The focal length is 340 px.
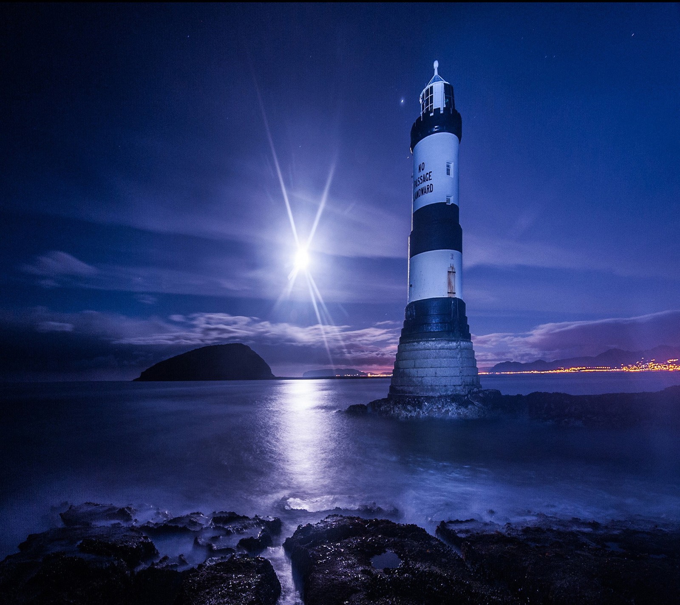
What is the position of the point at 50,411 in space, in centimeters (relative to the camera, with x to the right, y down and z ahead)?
(-3038, 1144, 3522)

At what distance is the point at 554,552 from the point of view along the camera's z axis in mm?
4184

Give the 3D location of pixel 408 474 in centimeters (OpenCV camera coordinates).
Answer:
(222, 559, 1091)

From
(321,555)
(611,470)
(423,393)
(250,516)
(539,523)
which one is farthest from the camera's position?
(423,393)

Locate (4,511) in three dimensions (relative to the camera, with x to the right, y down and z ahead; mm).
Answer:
(-8050, 5001, 8055)

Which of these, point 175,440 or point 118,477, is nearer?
point 118,477

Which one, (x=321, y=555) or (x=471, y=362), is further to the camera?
(x=471, y=362)

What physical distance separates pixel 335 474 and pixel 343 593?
8.58 m

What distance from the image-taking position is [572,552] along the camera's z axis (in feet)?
13.9

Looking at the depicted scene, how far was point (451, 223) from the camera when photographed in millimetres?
18453

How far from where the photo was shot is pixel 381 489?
955 centimetres

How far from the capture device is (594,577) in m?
3.61

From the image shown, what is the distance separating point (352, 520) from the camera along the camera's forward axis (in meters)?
5.38

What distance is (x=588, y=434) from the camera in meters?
16.3

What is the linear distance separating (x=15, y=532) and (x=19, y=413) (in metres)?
37.7

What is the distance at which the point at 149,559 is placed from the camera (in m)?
4.77

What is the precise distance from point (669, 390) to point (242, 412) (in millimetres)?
33101

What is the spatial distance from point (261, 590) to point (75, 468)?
1266cm

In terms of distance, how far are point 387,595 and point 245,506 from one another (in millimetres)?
6240

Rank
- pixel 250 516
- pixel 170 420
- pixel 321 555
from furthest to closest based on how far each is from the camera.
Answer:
pixel 170 420 > pixel 250 516 > pixel 321 555

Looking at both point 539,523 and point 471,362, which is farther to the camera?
point 471,362

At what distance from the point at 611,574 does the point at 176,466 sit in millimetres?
12814

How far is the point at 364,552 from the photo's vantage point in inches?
169
